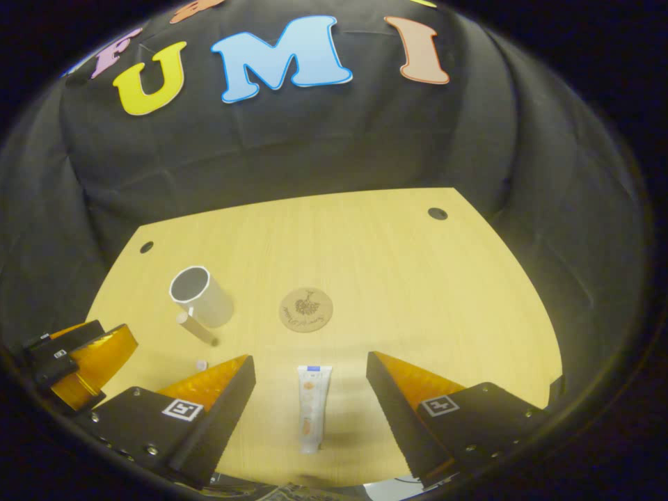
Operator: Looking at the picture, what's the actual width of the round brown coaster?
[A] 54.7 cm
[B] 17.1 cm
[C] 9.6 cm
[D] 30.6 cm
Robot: C
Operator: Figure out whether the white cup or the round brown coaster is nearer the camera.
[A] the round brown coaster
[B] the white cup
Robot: B
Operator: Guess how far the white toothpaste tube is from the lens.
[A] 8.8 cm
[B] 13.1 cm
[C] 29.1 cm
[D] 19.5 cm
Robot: C
